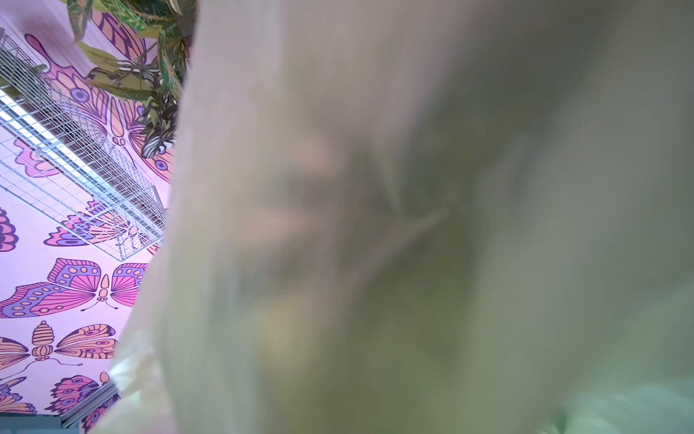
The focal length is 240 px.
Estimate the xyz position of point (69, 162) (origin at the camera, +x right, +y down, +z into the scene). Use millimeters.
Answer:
(-465, -80, 418)

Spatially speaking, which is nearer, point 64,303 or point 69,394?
point 64,303

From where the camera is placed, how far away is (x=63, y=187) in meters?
0.432

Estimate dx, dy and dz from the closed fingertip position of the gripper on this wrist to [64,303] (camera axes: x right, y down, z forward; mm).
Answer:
(-642, 146, 470)

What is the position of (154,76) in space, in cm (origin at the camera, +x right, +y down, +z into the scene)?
(-19.9, -13.5, 25.9)

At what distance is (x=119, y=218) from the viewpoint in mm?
524

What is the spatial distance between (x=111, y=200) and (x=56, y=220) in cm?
8.6

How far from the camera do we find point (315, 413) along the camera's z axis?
69 millimetres

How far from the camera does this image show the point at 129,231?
1.815 ft

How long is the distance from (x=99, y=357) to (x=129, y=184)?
22.38 inches

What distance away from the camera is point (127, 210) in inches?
20.58

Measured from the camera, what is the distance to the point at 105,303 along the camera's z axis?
0.624m

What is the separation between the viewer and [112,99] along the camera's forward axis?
40.6cm

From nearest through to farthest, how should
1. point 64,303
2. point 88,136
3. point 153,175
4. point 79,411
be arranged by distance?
point 88,136 < point 153,175 < point 64,303 < point 79,411

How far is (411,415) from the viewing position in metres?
0.124

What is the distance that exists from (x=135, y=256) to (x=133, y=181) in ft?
0.669

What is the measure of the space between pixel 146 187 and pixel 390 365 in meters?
0.604

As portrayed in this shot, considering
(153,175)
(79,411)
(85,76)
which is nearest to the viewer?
(85,76)

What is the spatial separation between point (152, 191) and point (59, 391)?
667 millimetres

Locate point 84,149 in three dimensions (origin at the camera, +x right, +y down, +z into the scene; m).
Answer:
(-0.443, -0.101, 0.420)

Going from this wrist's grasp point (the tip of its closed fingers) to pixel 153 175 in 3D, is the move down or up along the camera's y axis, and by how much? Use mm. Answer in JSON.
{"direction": "up", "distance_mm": 125}

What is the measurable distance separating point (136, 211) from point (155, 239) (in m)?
0.096

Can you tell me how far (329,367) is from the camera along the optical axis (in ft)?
0.455

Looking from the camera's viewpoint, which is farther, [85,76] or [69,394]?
[69,394]

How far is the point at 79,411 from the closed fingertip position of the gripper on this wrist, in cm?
121.8
